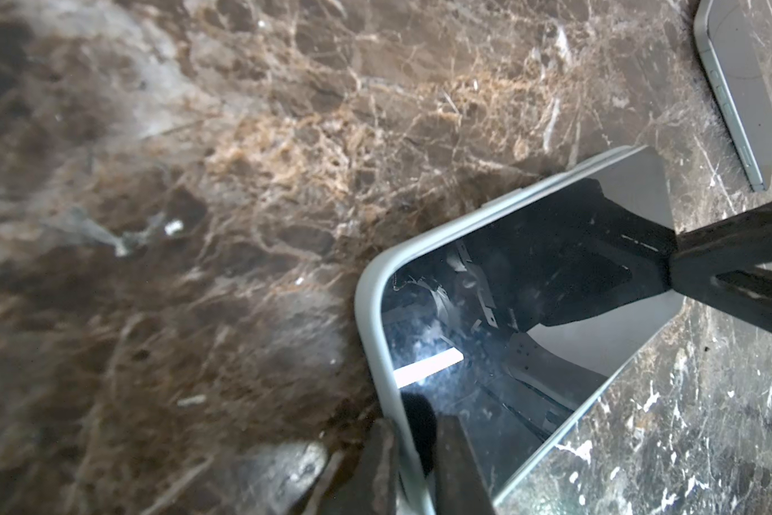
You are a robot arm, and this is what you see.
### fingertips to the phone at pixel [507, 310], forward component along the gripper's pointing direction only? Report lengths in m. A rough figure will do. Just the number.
0.03

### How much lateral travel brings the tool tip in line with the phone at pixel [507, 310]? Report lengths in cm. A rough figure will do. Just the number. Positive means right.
3

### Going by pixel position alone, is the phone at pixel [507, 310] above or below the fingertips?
above

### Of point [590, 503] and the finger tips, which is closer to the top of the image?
the finger tips

